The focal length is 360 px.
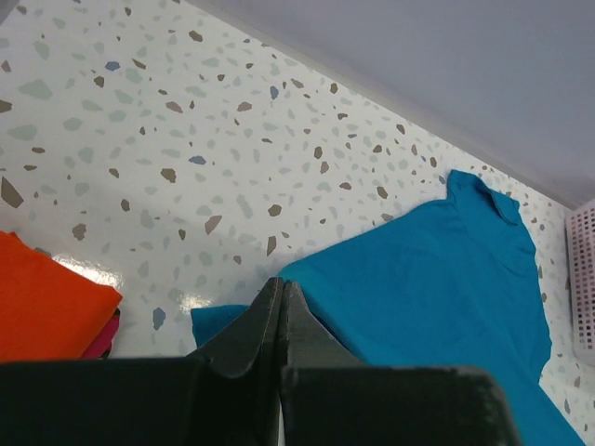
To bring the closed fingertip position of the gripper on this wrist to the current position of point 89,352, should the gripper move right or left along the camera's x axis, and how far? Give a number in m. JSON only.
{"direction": "left", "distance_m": 0.166}

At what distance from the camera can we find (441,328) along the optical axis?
498 millimetres

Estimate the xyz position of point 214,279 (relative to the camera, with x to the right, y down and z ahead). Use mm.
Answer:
(-99, 59, 401)

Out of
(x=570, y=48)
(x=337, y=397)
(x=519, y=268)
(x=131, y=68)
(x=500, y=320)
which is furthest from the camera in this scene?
(x=519, y=268)

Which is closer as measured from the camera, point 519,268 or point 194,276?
point 194,276

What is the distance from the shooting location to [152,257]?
0.380 metres

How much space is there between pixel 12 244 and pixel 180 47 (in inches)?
12.21

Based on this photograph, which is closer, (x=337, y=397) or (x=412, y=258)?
(x=337, y=397)

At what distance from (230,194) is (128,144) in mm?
124

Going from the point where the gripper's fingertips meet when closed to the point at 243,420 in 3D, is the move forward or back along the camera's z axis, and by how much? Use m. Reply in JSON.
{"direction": "back", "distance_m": 0.095}

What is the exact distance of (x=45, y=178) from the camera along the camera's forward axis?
1.174 ft

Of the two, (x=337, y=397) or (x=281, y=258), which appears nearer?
(x=337, y=397)

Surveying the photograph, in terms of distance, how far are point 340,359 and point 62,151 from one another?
40.6cm

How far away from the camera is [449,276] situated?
532 millimetres

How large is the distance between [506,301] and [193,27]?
61.5 centimetres

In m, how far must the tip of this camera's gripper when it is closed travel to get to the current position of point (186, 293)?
0.267

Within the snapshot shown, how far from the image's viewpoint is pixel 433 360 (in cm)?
47.8

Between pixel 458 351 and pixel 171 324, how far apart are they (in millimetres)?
380

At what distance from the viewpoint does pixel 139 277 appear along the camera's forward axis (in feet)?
1.213

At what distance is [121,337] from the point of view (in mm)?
349

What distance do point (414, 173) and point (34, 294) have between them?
50.2 cm

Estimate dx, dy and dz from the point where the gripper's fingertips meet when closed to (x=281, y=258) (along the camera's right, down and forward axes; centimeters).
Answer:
(-1.9, 1.5, 29.2)

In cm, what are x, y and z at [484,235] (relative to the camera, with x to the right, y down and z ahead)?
(30.0, 1.6, 59.6)

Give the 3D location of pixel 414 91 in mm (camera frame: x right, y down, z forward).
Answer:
(177, -215, 575)

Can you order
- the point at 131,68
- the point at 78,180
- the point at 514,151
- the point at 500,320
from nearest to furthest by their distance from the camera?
the point at 78,180, the point at 131,68, the point at 500,320, the point at 514,151

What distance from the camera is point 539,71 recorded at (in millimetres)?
496

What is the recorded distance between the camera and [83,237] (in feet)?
1.176
